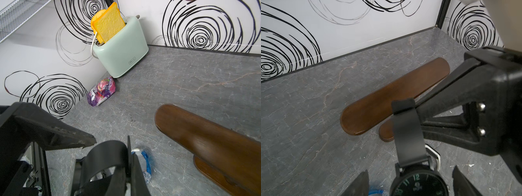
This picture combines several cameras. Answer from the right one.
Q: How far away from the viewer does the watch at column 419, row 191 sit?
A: 8.1 cm
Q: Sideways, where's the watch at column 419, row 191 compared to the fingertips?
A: 0.6 cm right
